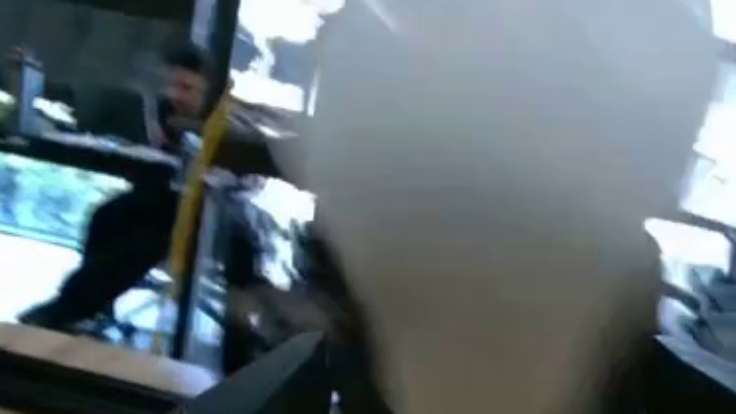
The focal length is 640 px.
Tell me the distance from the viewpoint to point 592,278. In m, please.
0.104 m from the camera.
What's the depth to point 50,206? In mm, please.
Looks like 2748 mm.
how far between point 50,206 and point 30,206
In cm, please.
My estimate is 9.0 cm.
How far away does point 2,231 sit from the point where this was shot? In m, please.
Point 2,231 sits about 2.790 m away.
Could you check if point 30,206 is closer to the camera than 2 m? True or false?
false
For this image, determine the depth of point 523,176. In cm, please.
About 10.5 cm.
